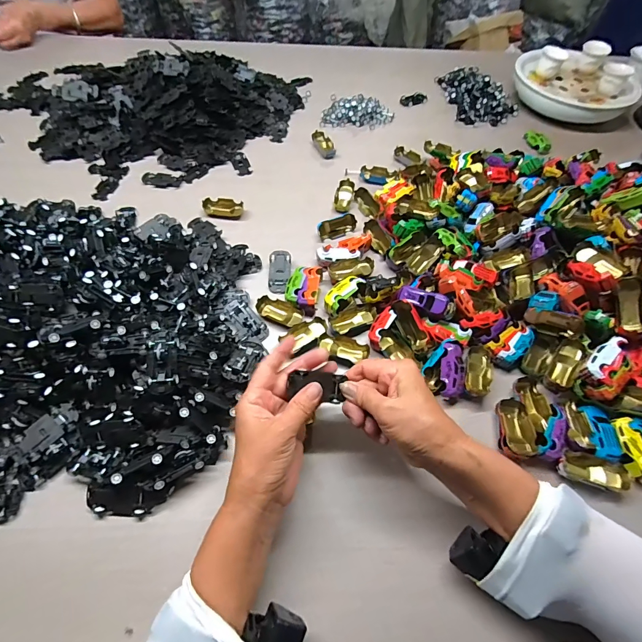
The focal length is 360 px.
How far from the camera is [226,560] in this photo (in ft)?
0.898

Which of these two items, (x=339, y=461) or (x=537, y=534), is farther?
(x=339, y=461)

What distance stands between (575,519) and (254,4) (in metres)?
2.271

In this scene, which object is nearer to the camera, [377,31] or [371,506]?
[371,506]

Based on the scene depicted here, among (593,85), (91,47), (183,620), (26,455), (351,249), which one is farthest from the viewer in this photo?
(91,47)

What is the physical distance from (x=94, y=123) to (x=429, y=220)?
630mm

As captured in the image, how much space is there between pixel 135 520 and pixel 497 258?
56.0 centimetres

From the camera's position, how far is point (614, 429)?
40.1 centimetres

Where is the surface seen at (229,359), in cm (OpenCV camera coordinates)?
(-10.4, 4.4, 41.0)

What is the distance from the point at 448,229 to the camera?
554 millimetres

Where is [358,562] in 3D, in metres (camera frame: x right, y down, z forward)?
(0.036, 0.236, 0.355)

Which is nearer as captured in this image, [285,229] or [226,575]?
[226,575]

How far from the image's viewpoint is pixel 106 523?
347 mm

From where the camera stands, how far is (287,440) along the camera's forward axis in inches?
11.73

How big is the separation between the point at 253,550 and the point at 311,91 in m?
0.855

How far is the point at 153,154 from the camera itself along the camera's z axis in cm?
65.5

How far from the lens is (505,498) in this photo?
0.979 ft

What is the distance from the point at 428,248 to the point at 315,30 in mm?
1845

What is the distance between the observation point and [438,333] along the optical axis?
17.91 inches

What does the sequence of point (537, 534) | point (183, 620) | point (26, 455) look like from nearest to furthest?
point (183, 620)
point (537, 534)
point (26, 455)

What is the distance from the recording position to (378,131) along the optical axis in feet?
2.422

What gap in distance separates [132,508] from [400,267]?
43.7cm

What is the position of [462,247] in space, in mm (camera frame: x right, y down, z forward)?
(198, -104, 512)
